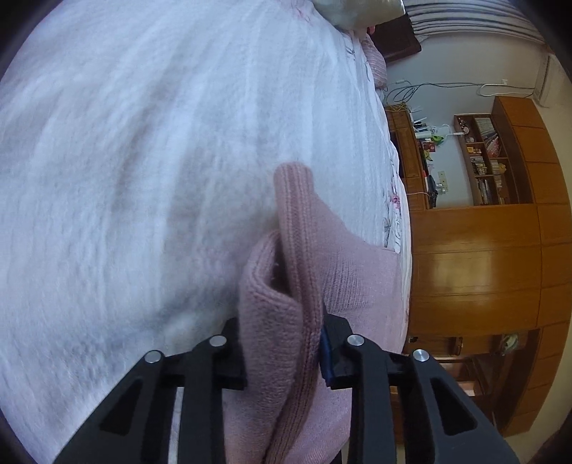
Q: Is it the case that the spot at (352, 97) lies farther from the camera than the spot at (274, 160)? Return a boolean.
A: True
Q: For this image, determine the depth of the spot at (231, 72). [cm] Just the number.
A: 10.2
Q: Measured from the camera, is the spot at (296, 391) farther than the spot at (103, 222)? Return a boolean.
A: True
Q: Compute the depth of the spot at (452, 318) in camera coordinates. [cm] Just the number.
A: 140.7
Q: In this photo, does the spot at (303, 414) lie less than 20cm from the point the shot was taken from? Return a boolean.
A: True
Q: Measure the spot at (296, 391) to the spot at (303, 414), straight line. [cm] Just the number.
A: 1.6
